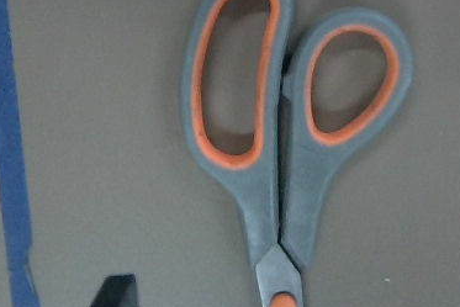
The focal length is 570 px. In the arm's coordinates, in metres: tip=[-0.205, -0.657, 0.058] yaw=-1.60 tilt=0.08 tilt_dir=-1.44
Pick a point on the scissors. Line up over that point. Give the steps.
Scissors: pixel (281, 241)
Where the gripper would land: (289, 229)
Error right in the picture: about -0.003 m
Error up in the picture: about -0.005 m
Picture right, in the arm's axes = (cos(yaw), sin(yaw)) = (cos(-1.60), sin(-1.60)) = (-0.029, -1.000)
Picture up, in the arm's axes = (-sin(yaw), cos(yaw)) = (1.000, -0.029)
Move = error right * picture right + error up * picture up = -0.003 * (-0.029, -1.000) + (-0.005) * (1.000, -0.029) = (-0.005, 0.003) m
New position = tip + move = (-0.205, -0.657) + (-0.005, 0.003) = (-0.210, -0.654) m
Length of the move = sqrt((-0.005)^2 + 0.003^2) = 0.006 m
Lined up to begin with (within 0.02 m)? 0.006 < 0.02, so yes
